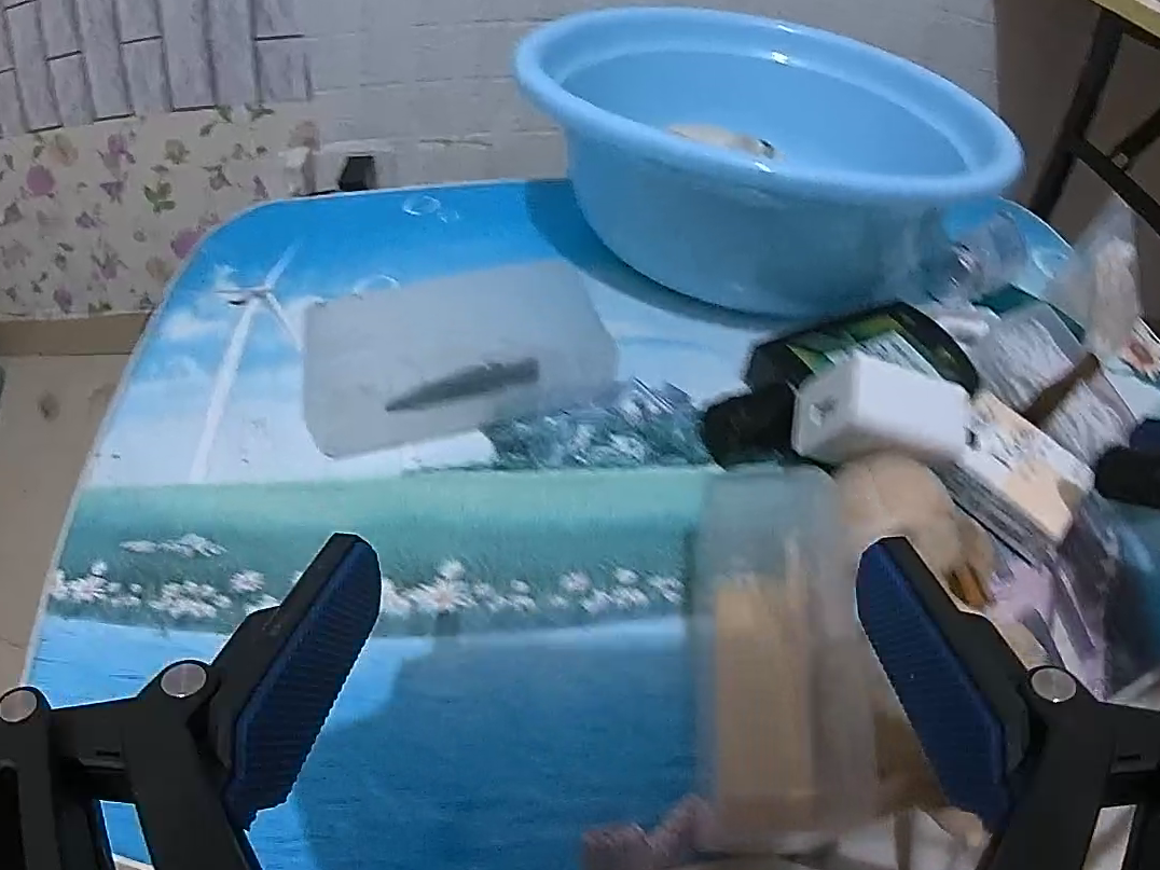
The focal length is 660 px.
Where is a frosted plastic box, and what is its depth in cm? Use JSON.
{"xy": [451, 364], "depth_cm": 22.3}
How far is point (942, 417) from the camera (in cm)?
18.5
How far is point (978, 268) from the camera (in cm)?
30.9
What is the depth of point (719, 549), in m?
0.18
